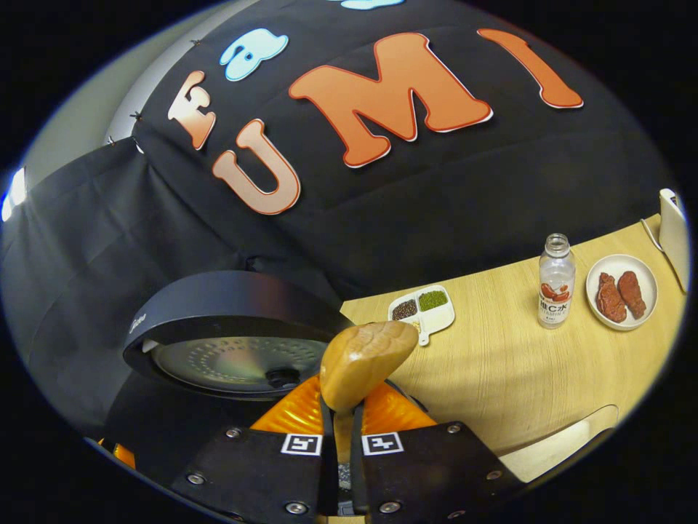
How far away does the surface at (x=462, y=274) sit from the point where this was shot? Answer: Somewhere near 67.1 cm.
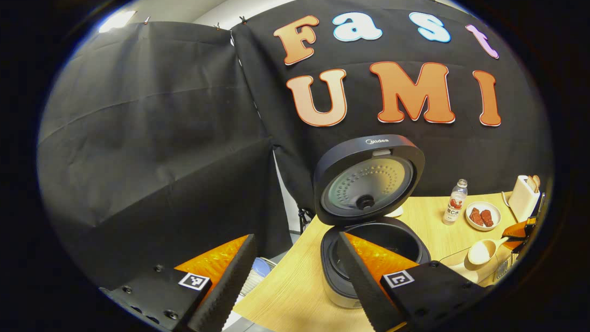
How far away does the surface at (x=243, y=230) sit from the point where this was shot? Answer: Somewhere near 92.5 cm.
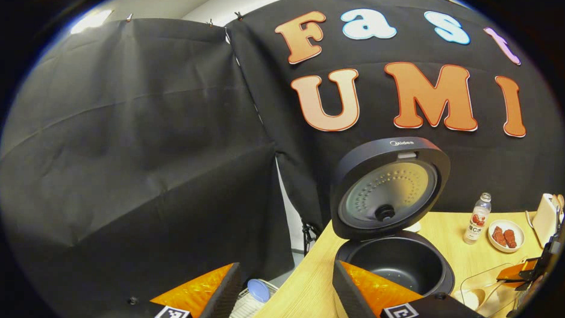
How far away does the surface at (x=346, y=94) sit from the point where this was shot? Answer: Somewhere near 81.7 cm.
